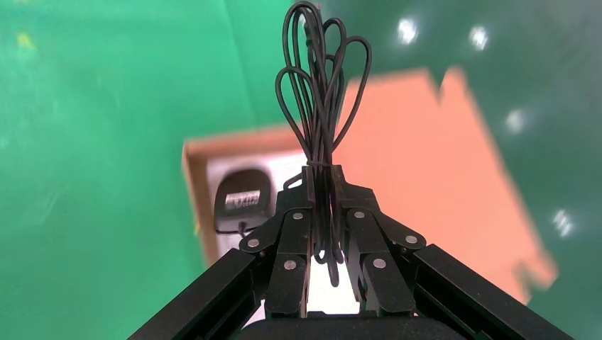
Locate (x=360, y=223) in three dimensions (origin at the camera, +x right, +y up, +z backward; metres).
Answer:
(0.020, -0.018, -0.108)

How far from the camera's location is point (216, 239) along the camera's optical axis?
33.7cm

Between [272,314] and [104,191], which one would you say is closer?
[272,314]

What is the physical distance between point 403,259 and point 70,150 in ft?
1.11

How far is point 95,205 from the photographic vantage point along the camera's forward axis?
299 mm

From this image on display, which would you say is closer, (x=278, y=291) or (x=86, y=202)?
(x=278, y=291)

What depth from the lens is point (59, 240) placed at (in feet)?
0.91

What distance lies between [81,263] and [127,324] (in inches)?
2.73

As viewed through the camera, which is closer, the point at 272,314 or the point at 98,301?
the point at 272,314

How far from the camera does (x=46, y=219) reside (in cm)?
27.9

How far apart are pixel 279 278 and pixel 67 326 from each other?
282 mm

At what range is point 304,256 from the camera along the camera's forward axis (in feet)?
0.30

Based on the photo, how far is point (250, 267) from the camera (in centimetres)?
9.2

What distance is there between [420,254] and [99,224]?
1.007 feet

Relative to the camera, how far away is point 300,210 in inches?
4.60

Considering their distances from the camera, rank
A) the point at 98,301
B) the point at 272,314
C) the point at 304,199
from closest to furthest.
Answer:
the point at 272,314
the point at 304,199
the point at 98,301

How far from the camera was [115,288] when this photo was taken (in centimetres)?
28.4

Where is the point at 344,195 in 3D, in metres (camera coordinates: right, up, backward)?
(0.017, -0.009, -0.129)

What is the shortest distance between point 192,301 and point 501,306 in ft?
0.25

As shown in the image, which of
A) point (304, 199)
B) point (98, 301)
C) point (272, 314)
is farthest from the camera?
point (98, 301)

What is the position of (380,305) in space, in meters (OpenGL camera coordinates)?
(0.019, -0.032, -0.075)

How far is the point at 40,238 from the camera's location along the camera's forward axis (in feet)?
0.89

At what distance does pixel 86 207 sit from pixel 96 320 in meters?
0.10
